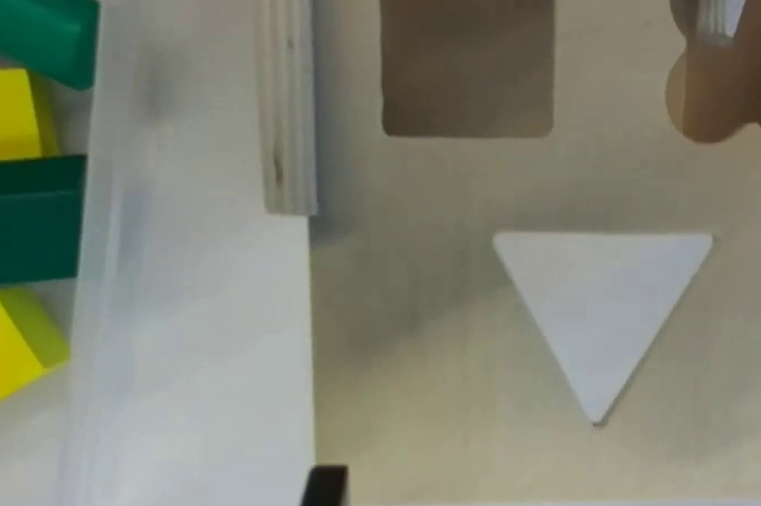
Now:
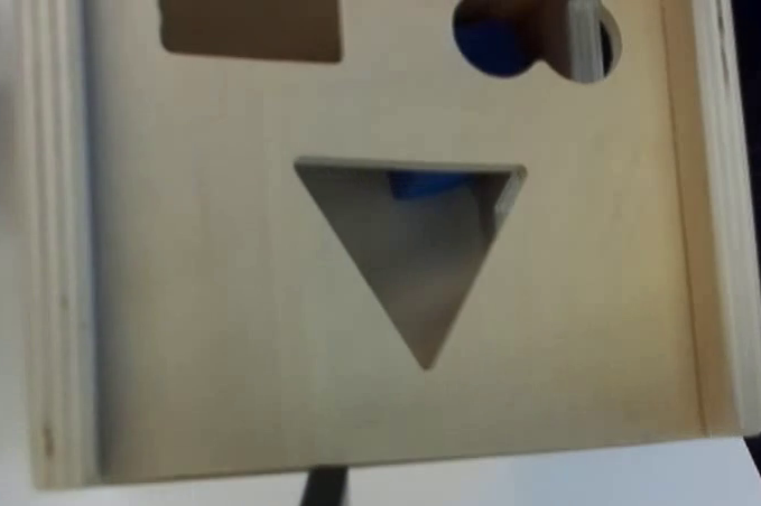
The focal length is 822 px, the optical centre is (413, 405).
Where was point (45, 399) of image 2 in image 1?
[270, 132]
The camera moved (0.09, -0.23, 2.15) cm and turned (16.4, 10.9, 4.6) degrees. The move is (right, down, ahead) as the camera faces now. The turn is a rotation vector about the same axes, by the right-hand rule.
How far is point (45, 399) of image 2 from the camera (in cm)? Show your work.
Match in image 1: (270, 132)
Lens distortion: small
Without the rotation = (270, 132) rotated by (-16.4, -10.9, -4.6) degrees = (100, 388)
Disparity in x = 100 − 45 = 55 px
Pixels from centre = 100 − 413 = -313 px
Depth = (focal length × move right − pixels from centre × move ahead) ÷ disparity = (822 × 0.09 − (-313) × 2.15) ÷ 55 = (73.98 − (-672.95)) ÷ 55 = 746.93 ÷ 55 = 13.6 cm
